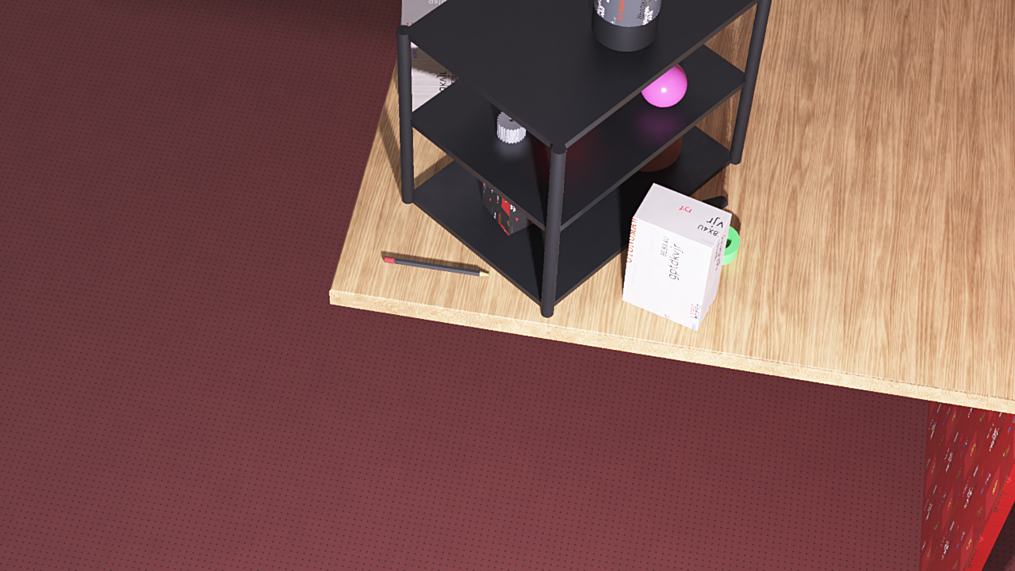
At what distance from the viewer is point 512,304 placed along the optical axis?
7.608 ft

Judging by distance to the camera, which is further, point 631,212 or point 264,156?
point 264,156

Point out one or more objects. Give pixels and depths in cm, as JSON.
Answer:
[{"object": "box", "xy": [676, 256], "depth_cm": 221.3}, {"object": "gear", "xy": [509, 129], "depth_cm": 224.7}]

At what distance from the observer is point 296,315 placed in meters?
3.232

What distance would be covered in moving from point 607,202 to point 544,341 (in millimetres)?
834

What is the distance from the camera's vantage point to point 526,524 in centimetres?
300.3

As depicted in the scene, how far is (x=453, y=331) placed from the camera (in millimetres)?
3219

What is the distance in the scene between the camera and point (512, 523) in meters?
3.004

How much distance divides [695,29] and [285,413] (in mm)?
1209

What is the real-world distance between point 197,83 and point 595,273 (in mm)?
1418

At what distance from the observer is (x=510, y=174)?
2.236 meters

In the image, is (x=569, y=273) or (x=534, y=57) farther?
(x=569, y=273)

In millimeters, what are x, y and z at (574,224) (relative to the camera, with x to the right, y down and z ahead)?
(84, -77, 2383)

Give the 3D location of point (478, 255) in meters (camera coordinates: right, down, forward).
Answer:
(-0.036, -0.037, 2.360)

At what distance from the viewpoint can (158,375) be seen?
3.152 meters

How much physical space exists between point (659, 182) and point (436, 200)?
28.5 cm

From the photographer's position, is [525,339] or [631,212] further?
[525,339]

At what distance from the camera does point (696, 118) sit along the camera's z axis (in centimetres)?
229.6
